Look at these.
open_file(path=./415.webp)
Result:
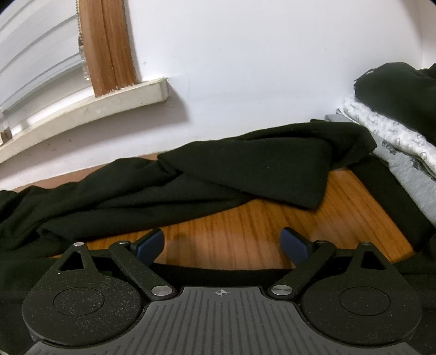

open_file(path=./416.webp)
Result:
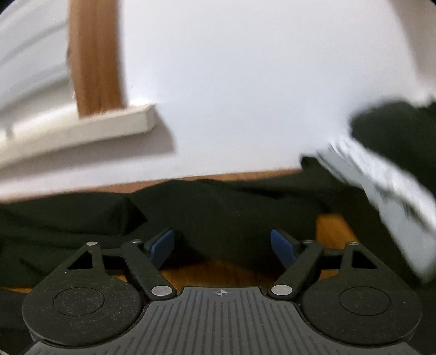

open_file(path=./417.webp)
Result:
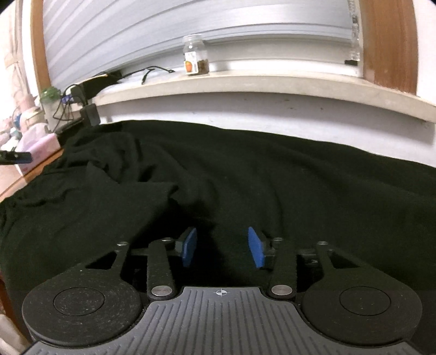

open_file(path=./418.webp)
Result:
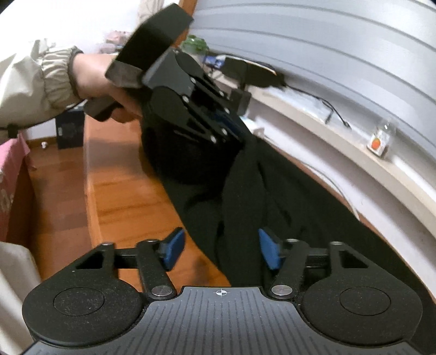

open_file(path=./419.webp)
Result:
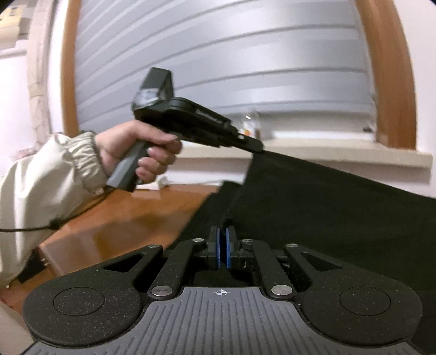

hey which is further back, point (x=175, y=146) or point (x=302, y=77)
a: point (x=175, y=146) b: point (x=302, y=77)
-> b: point (x=302, y=77)
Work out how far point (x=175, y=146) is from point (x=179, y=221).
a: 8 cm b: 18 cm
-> b: 18 cm
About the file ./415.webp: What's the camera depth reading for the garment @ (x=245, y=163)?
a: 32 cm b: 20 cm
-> b: 20 cm
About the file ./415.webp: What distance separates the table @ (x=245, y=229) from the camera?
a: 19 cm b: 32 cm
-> a: 19 cm
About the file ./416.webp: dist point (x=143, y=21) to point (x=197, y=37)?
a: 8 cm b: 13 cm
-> a: 8 cm
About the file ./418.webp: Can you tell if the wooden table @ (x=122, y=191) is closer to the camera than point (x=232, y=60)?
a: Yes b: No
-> a: Yes
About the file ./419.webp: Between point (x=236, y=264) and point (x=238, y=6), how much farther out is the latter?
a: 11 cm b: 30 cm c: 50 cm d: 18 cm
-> b: 30 cm
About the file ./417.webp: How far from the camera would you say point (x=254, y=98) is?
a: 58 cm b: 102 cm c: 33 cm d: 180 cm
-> c: 33 cm
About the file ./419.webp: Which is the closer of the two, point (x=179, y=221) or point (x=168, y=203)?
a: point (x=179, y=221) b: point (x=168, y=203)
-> a: point (x=179, y=221)
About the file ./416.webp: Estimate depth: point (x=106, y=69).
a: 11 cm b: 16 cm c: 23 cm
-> c: 23 cm
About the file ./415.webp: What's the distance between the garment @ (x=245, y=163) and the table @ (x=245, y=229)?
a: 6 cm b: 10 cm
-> a: 6 cm
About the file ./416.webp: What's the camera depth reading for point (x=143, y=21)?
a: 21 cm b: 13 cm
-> a: 21 cm
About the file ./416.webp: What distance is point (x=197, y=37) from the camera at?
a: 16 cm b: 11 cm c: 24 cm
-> c: 24 cm
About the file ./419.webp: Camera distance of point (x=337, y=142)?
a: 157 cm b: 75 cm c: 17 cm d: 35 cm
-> d: 35 cm
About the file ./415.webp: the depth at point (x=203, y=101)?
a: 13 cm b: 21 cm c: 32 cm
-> c: 32 cm
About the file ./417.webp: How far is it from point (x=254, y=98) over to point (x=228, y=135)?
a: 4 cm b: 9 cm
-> b: 9 cm
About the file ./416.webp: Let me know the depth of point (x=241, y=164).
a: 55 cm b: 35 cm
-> b: 35 cm
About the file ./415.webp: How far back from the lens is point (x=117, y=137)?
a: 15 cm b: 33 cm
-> b: 33 cm
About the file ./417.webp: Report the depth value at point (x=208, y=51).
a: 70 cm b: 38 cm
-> b: 38 cm
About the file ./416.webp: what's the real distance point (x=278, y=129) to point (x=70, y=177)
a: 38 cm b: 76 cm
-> a: 38 cm
